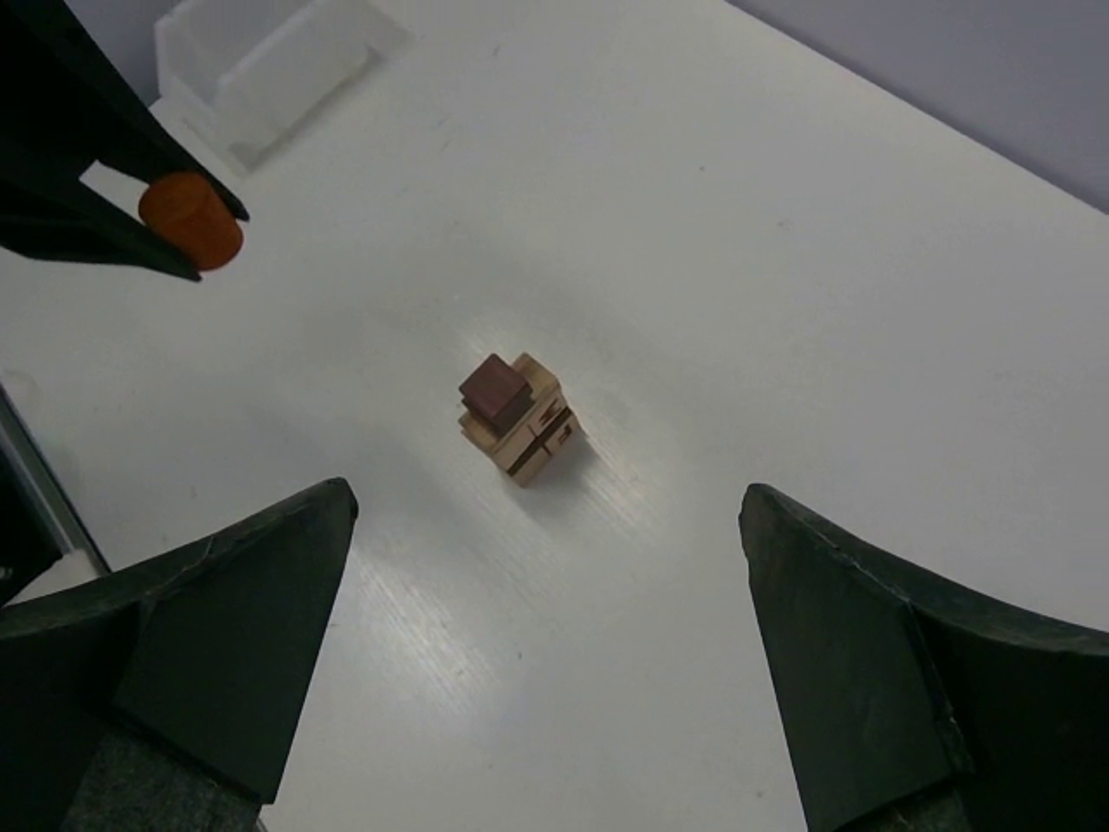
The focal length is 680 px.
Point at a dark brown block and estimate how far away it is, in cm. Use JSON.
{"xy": [494, 394], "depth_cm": 37.8}
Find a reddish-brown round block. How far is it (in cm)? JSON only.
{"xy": [182, 208], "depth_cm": 26.5}
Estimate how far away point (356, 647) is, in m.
0.465
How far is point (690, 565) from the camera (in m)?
0.444
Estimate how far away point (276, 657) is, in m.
0.113
